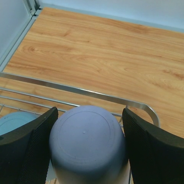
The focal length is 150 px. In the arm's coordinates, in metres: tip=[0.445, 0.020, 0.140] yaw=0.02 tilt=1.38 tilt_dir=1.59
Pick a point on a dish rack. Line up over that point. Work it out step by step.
Dish rack: at (81, 91)
Going straight down, the gripper lands at: (90, 140)
Gap right in the picture ~ -0.010 m
Gap up in the picture ~ 0.034 m
Picture right, in the arm's axes = (cos(yaw), sin(yaw)) = (cos(0.02), sin(0.02)) = (1.000, 0.020)
Picture up, in the arm's axes = (-sin(yaw), cos(yaw)) = (-0.020, 1.000)
Move = gap right * picture right + gap up * picture up = -0.010 * (1.000, 0.020) + 0.034 * (-0.020, 1.000) = (-0.011, 0.034) m
New position = tip + move = (0.445, 0.020) + (-0.011, 0.034) = (0.434, 0.054) m
Distance to move = sqrt((-0.011)**2 + 0.034**2) = 0.036 m
Already lined up (within 0.02 m)? 0.036 >= 0.02, so no
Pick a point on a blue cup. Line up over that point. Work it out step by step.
Blue cup: at (8, 122)
Going straight down, the gripper lands at: (90, 140)
Gap right in the picture ~ -0.074 m
Gap up in the picture ~ -0.013 m (measured in the arm's xy plane; from this camera angle, the point appears above the landing spot)
Picture right, in the arm's axes = (cos(yaw), sin(yaw)) = (cos(0.02), sin(0.02)) = (1.000, 0.020)
Picture up, in the arm's axes = (-sin(yaw), cos(yaw)) = (-0.020, 1.000)
Move = gap right * picture right + gap up * picture up = -0.074 * (1.000, 0.020) + (-0.013) * (-0.020, 1.000) = (-0.074, -0.014) m
New position = tip + move = (0.445, 0.020) + (-0.074, -0.014) = (0.371, 0.006) m
Distance to move = sqrt((-0.074)**2 + (-0.014)**2) = 0.075 m
Already lined up (within 0.02 m)? 0.075 >= 0.02, so no
